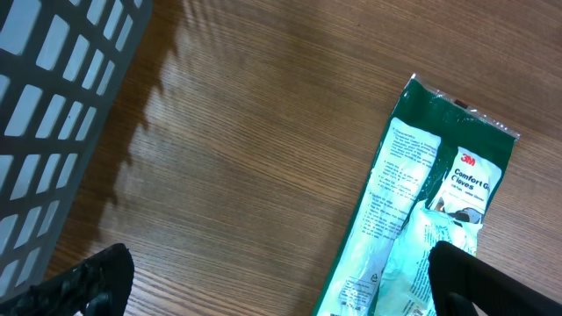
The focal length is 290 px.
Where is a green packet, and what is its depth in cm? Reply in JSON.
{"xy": [443, 152], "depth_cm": 27.8}
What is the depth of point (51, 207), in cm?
20.5
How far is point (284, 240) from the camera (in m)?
0.27
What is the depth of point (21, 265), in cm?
19.6
